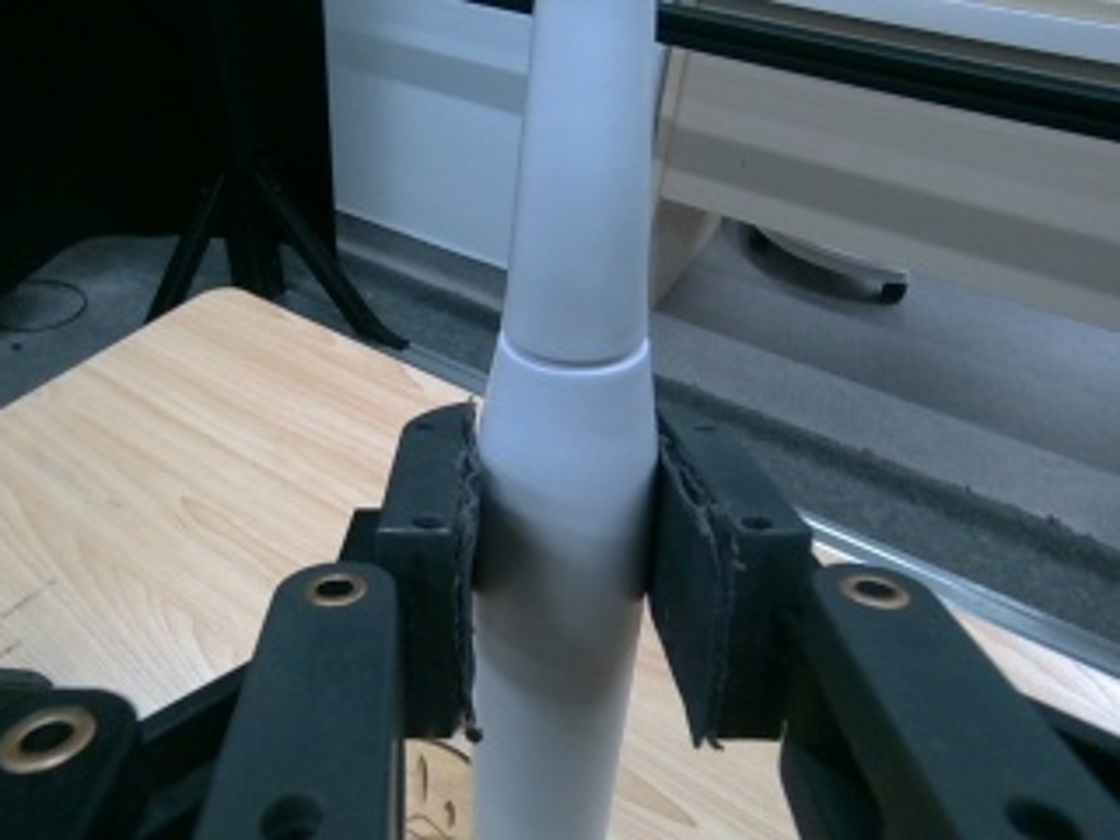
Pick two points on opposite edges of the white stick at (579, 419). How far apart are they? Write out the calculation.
Real size ≈ 2.0 cm
Edge pixels: (481, 418), (652, 421)
Apparent size = sqrt((652 - 481)^2 + (421 - 418)^2) = 171 px
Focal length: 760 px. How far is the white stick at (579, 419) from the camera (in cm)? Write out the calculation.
Depth = focal length * real size / apparent size = 760 * 2.0 / 171 = 8.9 cm
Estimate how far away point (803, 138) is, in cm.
120.5
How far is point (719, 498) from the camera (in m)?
0.079
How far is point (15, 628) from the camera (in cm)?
38.6
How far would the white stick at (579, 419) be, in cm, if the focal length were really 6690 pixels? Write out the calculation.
Depth = focal length * real size / apparent size = 6690 * 2.0 / 171 = 78.2 cm
